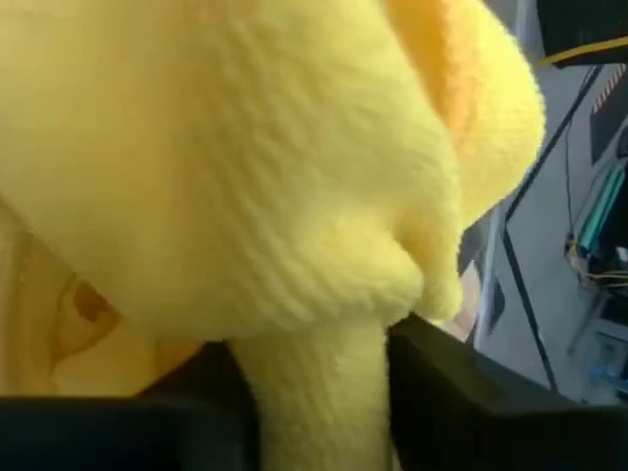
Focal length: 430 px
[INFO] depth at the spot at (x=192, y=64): 2.4 inches
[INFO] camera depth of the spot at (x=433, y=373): 2.8 inches
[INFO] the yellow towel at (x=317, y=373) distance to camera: 2.8 inches
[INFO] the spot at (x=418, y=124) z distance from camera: 2.8 inches
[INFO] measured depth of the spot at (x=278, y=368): 2.8 inches
